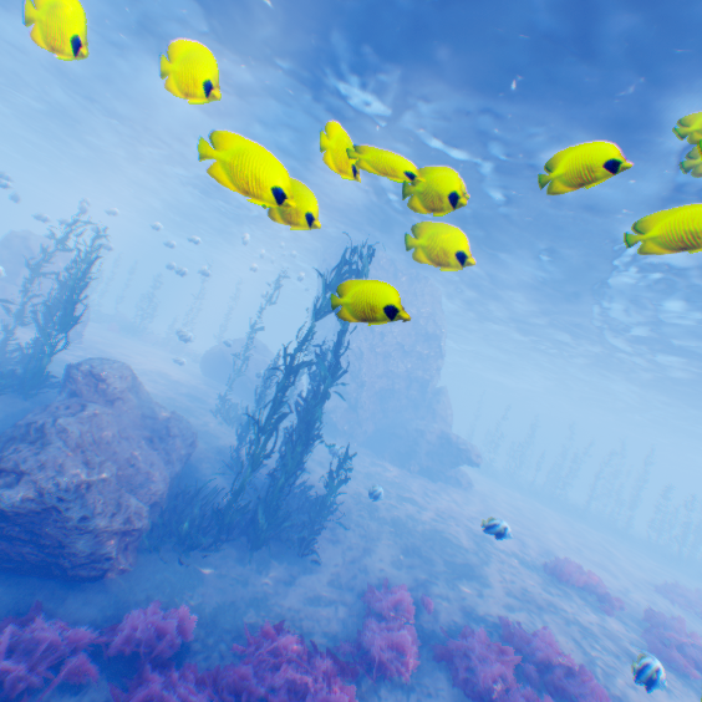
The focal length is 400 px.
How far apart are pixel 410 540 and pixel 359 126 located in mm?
14923

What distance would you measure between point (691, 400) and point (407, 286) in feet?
84.2

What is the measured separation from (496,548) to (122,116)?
29.1m

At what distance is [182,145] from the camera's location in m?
23.4

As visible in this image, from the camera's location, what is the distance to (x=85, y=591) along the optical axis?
25.7ft

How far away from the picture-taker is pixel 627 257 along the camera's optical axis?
615 inches

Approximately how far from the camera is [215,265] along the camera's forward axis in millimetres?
70797

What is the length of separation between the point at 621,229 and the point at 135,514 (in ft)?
57.1

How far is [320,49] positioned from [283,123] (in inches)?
208

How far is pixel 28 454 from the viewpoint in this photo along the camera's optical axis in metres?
7.74

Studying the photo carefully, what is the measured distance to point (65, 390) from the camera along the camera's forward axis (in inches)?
448

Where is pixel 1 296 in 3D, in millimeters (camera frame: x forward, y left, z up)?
(19694, 16641, 2632)

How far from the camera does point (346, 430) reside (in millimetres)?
25419

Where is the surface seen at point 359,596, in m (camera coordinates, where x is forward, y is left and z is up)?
(10.25, -0.24, -6.22)

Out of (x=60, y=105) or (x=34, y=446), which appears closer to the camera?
(x=34, y=446)

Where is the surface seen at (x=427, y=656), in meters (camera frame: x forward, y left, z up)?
(8.75, -1.69, -6.62)

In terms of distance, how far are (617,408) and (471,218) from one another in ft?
143

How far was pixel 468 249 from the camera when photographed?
420cm

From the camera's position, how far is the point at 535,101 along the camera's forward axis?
10354 millimetres

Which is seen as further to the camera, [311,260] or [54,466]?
[311,260]

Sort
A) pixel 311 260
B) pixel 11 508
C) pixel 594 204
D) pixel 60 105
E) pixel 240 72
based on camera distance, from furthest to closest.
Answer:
pixel 311 260
pixel 60 105
pixel 240 72
pixel 594 204
pixel 11 508

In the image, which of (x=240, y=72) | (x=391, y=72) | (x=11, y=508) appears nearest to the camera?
(x=11, y=508)
